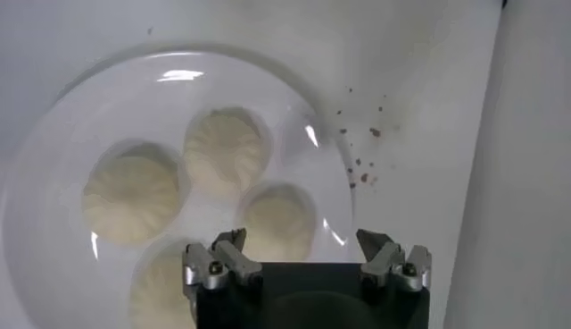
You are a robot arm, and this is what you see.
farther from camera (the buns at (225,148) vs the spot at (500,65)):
The spot at (500,65).
